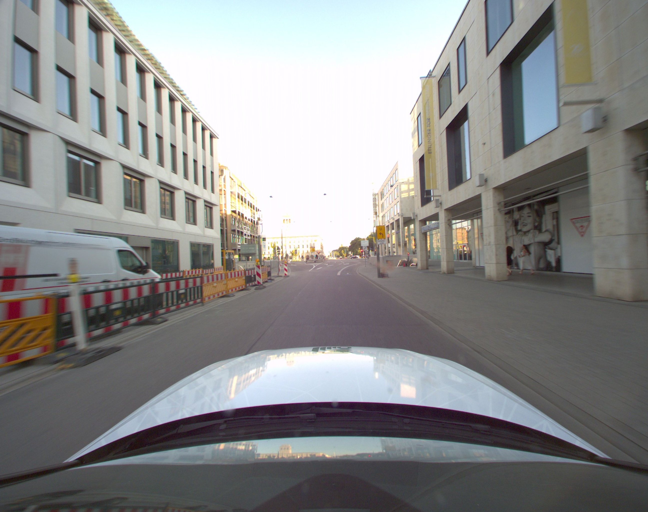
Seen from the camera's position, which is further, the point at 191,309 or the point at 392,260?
the point at 392,260

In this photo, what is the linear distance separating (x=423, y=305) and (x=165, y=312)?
7.17m

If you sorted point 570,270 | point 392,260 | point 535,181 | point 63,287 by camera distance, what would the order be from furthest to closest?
point 392,260, point 570,270, point 535,181, point 63,287

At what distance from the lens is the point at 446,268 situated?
16.1 m

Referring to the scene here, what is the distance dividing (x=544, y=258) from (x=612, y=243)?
6.98 metres

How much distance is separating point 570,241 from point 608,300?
626 cm

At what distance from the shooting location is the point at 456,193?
1442 cm

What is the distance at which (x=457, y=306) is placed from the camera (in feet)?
21.8

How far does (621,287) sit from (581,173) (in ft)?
11.2

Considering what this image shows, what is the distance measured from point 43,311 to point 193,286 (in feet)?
13.0

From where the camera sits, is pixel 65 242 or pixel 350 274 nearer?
pixel 65 242

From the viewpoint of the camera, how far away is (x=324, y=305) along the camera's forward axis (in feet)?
24.5

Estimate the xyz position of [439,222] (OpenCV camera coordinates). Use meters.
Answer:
(7.81, -2.20, 17.06)

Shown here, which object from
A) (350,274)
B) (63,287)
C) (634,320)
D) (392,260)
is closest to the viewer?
(634,320)

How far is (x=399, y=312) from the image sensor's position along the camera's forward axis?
249 inches

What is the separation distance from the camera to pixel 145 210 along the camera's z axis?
543 inches

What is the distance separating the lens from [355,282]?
46.5 ft

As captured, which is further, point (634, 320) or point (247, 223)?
point (247, 223)

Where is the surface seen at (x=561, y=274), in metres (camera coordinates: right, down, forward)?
(10.96, 0.95, 11.43)

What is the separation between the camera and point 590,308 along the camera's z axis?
560 cm

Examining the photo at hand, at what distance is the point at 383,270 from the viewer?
23.2 meters

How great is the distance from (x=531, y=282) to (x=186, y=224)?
20.4 m

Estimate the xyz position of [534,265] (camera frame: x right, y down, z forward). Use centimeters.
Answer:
(1069, 55, 1261)
